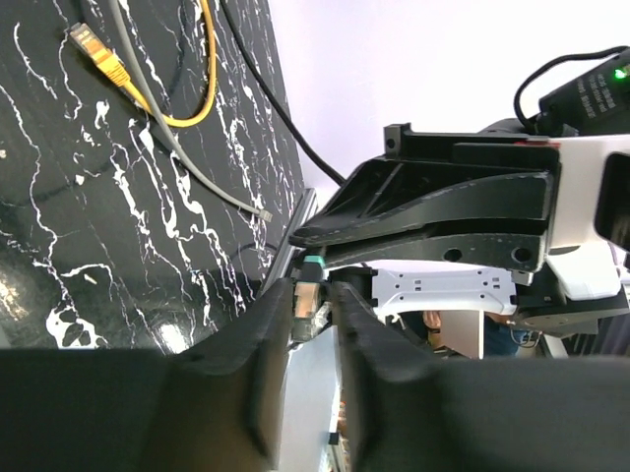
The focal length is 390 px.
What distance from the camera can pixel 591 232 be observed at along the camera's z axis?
189 millimetres

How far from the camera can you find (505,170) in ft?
0.605

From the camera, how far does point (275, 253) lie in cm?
60.0

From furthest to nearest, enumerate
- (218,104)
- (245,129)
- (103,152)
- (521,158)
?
(245,129) → (218,104) → (103,152) → (521,158)

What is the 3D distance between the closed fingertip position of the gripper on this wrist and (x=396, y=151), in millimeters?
118

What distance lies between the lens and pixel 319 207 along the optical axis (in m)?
0.899

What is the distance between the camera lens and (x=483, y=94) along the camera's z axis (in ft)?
2.241

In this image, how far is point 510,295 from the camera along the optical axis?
50.6cm

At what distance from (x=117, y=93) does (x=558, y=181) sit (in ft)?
0.955

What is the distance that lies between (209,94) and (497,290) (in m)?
0.436

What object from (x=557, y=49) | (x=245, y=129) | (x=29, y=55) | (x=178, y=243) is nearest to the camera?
(x=29, y=55)

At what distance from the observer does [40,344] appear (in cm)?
21.4

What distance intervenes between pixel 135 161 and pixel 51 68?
3.26 inches

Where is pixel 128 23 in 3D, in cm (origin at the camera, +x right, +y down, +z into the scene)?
(-14.6, -16.8, 29.4)

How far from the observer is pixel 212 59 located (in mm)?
416

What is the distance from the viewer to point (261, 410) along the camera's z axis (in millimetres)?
73

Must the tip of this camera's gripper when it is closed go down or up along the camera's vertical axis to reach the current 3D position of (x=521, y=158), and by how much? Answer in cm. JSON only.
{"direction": "up", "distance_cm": 5.8}

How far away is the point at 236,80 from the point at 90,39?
0.837ft

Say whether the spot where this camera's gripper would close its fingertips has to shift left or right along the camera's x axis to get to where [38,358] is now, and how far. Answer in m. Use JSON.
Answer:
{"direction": "left", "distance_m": 0.023}

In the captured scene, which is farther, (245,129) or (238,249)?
(245,129)

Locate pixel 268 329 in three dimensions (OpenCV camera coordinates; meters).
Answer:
(-0.012, 0.022, 0.092)

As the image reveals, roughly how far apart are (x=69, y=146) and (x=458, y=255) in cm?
24.1

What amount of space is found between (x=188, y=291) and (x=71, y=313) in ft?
0.428

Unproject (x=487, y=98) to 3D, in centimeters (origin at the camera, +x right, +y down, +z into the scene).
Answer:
(30.8, -25.3, 68.4)

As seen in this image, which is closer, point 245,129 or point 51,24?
point 51,24

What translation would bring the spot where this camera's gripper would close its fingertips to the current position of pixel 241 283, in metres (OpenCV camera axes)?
(-0.091, 0.036, 0.328)

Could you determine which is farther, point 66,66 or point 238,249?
point 238,249
